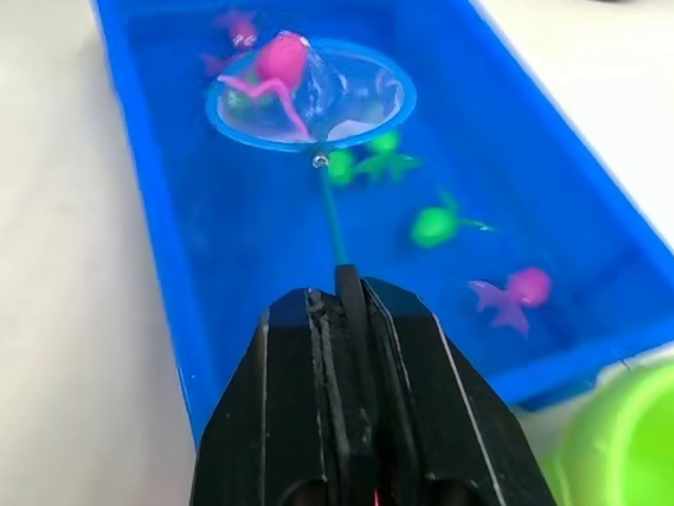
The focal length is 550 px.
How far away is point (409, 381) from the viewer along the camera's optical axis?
64mm

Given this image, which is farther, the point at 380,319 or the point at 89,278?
the point at 89,278

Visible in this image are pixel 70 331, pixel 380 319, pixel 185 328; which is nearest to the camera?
pixel 380 319

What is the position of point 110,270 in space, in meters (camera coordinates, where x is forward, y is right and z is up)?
(0.244, -0.104, -0.008)

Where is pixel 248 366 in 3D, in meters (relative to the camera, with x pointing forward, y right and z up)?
(0.067, -0.011, -0.014)

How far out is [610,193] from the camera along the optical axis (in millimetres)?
225

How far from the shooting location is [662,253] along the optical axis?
213 mm

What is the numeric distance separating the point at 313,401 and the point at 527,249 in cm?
21.8

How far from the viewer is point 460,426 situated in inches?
2.39

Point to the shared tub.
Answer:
(209,341)

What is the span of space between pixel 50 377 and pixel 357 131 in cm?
16.1

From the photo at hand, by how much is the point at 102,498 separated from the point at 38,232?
0.125 m

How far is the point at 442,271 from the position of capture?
248 millimetres

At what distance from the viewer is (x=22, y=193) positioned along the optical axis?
258 millimetres

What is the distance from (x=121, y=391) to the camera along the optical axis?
0.719 ft

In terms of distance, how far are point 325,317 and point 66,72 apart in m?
0.295

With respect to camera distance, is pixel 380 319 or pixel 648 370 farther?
pixel 648 370

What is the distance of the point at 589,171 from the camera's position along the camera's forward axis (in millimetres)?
230
